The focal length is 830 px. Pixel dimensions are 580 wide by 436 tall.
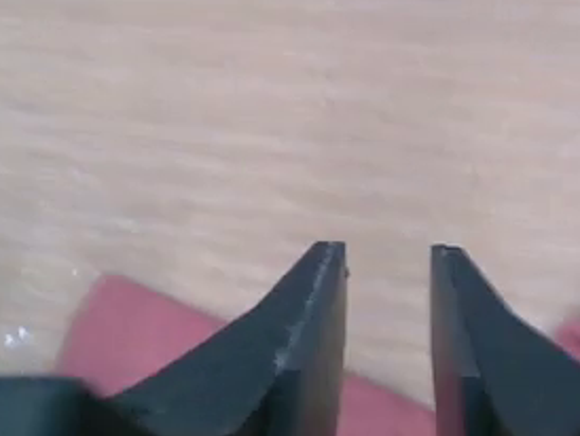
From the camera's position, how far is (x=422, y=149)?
49.5 cm

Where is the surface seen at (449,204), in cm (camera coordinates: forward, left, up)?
(48.0, -9.4, 0.8)

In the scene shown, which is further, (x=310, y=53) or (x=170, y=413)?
(x=310, y=53)

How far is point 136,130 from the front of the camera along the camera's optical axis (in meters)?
0.577

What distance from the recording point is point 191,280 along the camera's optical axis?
1.745ft

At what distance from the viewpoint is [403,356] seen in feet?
1.538

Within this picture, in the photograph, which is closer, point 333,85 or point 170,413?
point 170,413

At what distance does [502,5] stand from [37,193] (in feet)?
1.111

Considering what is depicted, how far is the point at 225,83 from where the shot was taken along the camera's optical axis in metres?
0.560

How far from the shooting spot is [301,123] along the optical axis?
20.88 inches

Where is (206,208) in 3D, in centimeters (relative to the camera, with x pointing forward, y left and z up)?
(54.1, 5.2, 0.7)

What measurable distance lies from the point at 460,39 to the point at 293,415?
0.462m

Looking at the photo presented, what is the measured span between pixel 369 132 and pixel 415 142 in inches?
1.23

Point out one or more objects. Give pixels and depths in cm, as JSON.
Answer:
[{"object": "shirt", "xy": [151, 316], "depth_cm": 53.1}]

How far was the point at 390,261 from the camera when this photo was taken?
0.485 metres

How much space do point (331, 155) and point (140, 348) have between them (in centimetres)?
16.5

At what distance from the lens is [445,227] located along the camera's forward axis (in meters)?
0.477

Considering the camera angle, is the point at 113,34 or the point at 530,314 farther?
the point at 113,34
